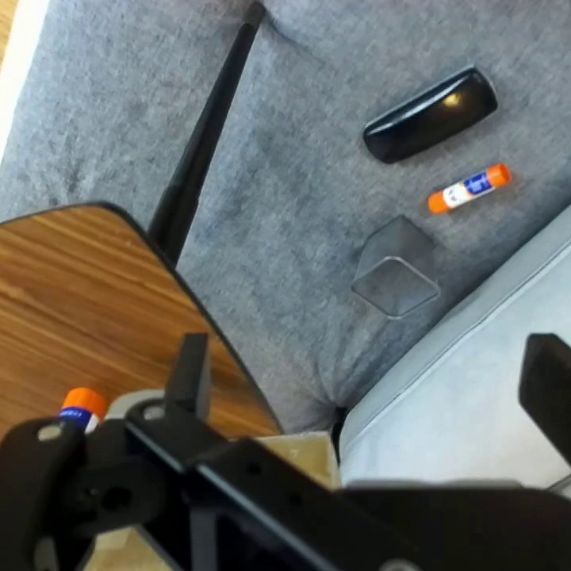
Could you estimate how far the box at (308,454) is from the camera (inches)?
Looks like 14.9 inches.
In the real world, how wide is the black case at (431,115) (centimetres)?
It's about 6.0 centimetres across.
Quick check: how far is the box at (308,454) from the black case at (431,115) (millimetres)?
Somewhere around 464 millimetres.
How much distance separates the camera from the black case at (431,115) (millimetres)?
Around 678 millimetres.
